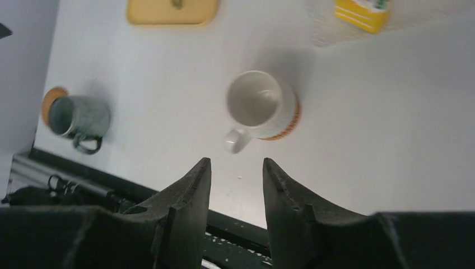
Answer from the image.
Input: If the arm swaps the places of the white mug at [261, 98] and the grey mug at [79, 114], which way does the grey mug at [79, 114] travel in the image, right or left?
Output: right
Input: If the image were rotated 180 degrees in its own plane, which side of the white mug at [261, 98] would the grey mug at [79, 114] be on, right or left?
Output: right
